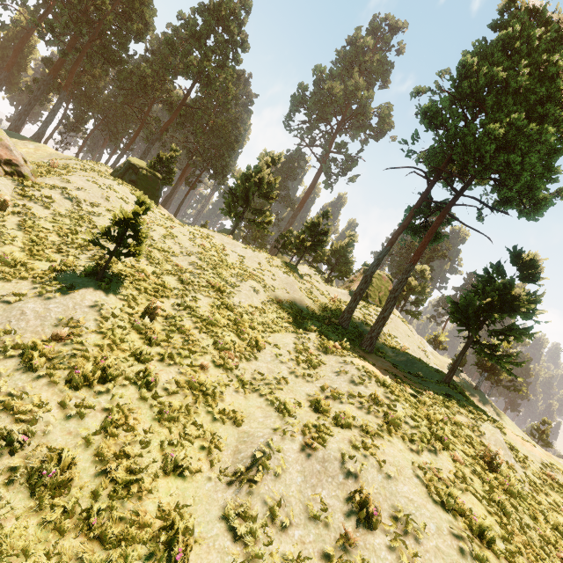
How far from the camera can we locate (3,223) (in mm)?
12352

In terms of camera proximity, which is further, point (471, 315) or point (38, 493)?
point (471, 315)

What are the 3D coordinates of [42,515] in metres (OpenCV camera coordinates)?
(-4.02, 3.95, 4.74)

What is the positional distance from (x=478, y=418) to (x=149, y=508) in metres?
13.9

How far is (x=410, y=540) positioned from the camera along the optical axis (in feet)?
19.0

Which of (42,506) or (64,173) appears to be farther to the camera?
(64,173)

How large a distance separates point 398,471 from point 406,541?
151cm

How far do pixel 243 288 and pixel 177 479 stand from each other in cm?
1085

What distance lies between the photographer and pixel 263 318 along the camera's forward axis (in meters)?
14.4

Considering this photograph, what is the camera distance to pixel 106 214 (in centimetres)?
1750

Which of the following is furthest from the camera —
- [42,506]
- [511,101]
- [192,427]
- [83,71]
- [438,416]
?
[83,71]

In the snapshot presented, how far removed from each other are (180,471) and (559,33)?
28382mm

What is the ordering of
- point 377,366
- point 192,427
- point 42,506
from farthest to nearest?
1. point 377,366
2. point 192,427
3. point 42,506

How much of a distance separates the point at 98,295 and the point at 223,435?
6636 mm

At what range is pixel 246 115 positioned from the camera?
68500 millimetres

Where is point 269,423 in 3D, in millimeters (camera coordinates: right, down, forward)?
(-341, 4081, 8086)

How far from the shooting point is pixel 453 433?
10.4 m

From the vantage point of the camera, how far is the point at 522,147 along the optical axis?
1420 cm

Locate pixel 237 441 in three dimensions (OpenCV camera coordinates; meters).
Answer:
(-1.16, 4.25, 7.49)

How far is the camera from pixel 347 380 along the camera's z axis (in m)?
10.7

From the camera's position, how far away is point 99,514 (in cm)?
510

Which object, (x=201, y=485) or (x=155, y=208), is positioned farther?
(x=155, y=208)

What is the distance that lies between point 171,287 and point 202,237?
866 centimetres
